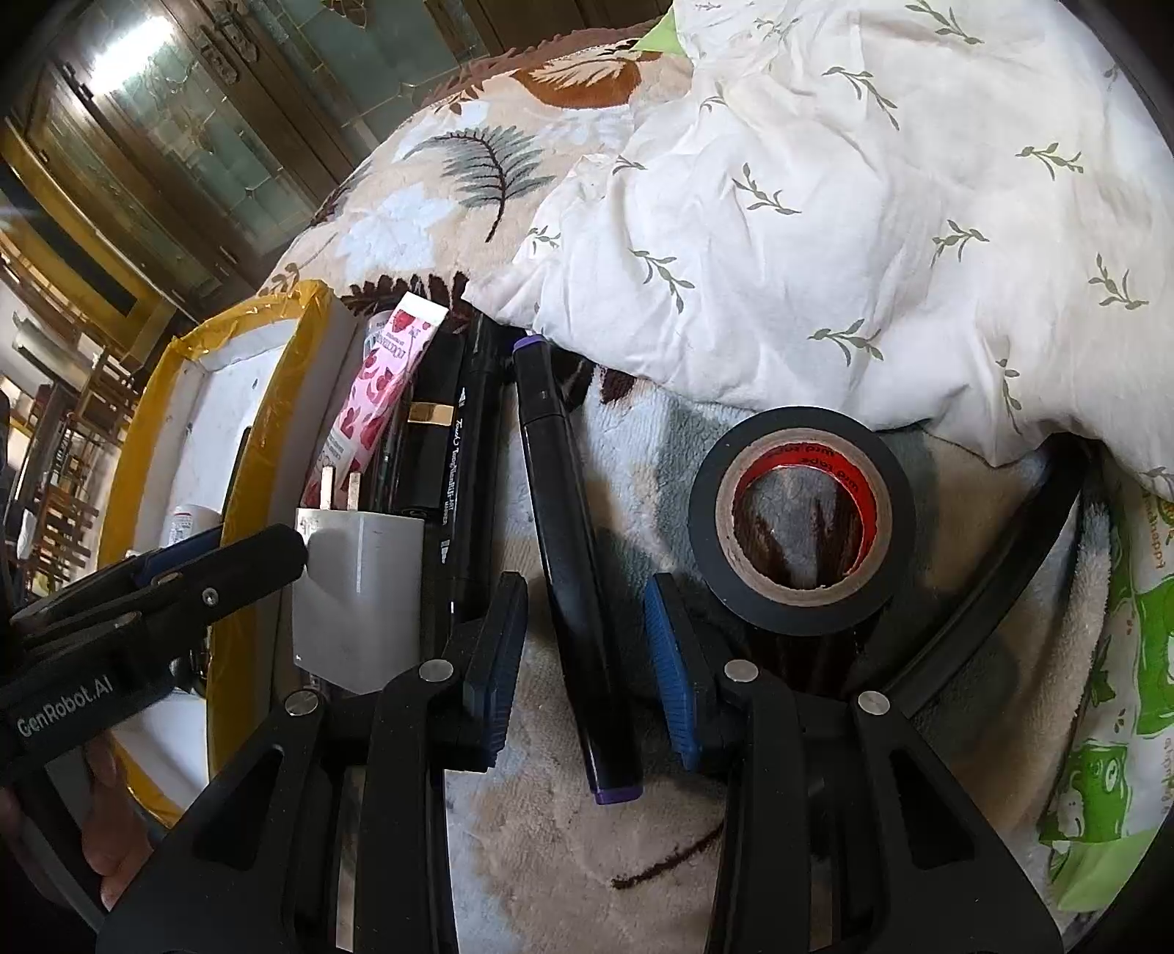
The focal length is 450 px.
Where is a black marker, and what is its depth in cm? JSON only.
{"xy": [566, 544], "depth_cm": 11.9}
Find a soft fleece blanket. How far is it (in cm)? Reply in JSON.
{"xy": [456, 191], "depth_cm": 23.9}
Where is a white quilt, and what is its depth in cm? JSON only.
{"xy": [844, 184], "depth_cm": 8.5}
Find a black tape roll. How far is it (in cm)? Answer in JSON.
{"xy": [804, 522], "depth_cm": 11.4}
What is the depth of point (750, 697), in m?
0.073
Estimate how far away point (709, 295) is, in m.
0.120
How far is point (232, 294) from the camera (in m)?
1.577
